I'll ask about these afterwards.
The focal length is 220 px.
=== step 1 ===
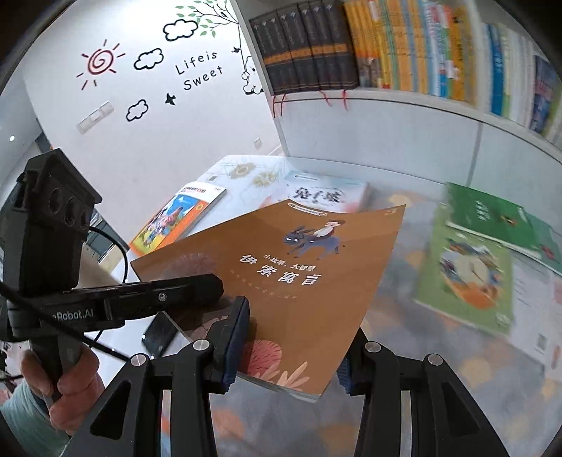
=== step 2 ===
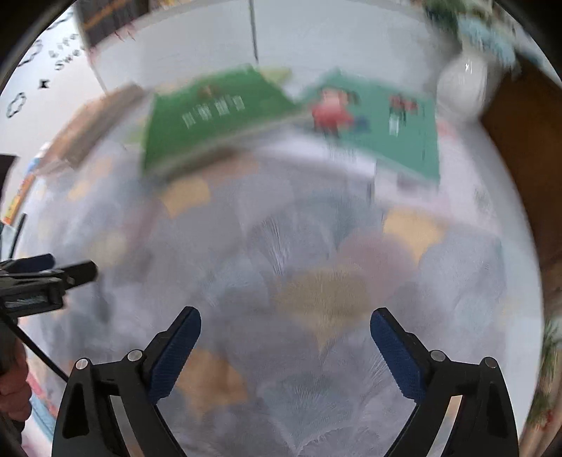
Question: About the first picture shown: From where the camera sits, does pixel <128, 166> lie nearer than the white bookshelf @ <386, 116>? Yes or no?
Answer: no

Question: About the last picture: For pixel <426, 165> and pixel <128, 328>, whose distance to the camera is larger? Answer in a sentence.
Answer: Pixel <426, 165> lies farther out.

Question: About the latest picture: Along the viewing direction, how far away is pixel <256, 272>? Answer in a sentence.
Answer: It's 5.3 inches away.

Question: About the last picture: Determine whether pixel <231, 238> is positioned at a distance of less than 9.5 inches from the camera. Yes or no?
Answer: yes

